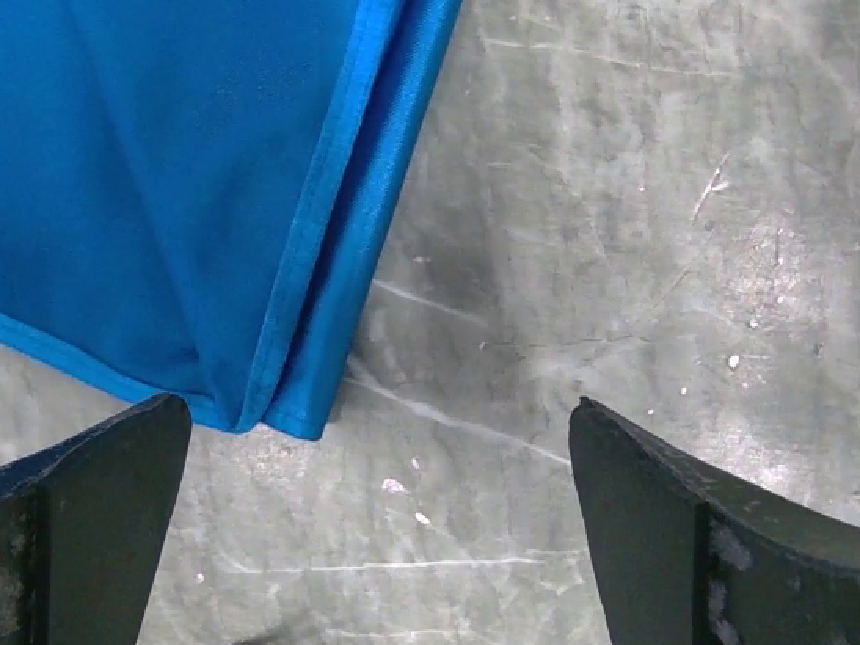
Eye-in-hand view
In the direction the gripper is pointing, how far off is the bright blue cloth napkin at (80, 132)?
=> 84 mm
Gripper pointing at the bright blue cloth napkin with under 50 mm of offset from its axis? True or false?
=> false
